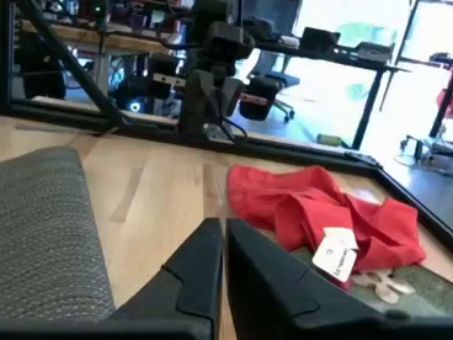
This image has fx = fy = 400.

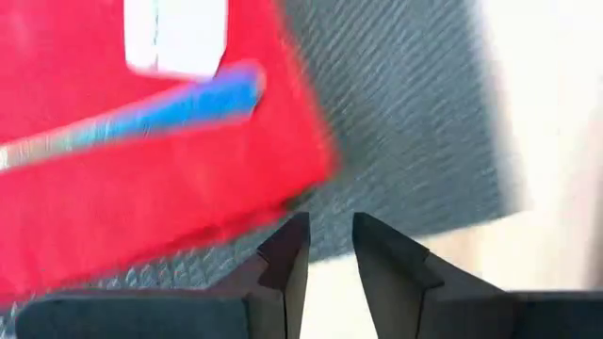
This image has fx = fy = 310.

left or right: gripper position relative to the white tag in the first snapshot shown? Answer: left
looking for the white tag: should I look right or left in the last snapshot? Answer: left
